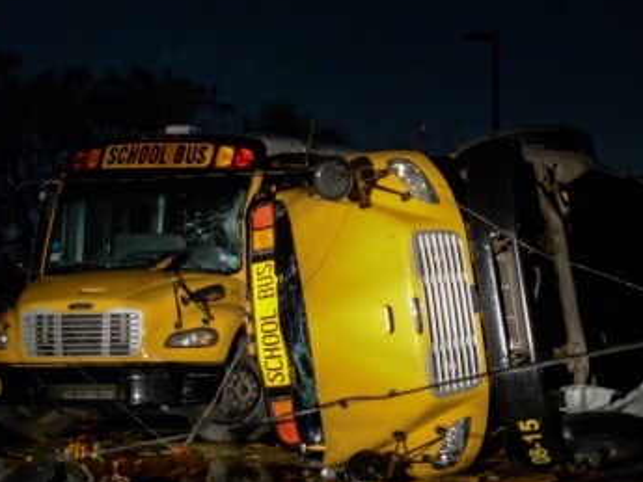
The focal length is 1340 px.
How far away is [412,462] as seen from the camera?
33.9 ft

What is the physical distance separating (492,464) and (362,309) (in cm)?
220

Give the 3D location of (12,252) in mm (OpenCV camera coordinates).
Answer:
(-4334, 156, 18640)

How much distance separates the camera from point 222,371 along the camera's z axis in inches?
513

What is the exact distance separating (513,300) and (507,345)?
335 mm

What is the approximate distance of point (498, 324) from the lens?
32.1 feet

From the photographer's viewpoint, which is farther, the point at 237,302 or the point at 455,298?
the point at 237,302

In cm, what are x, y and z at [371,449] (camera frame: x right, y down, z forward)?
(39, 163, 1041)

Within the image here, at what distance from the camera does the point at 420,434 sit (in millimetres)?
10255

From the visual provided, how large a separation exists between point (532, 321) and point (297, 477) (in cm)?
252

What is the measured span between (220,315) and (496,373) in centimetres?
439

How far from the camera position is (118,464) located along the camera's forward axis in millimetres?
10406

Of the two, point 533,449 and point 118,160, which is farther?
point 118,160

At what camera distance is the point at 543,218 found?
1099cm

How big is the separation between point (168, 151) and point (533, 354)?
19.5ft

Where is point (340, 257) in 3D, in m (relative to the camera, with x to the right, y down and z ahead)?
(0.15, 0.13, 10.43)

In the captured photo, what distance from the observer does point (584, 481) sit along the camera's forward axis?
35.1 feet

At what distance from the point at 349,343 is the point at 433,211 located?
119 centimetres

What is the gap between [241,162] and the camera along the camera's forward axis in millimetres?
14114

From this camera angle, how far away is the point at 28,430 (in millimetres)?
14361

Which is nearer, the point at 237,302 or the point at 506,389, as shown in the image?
the point at 506,389
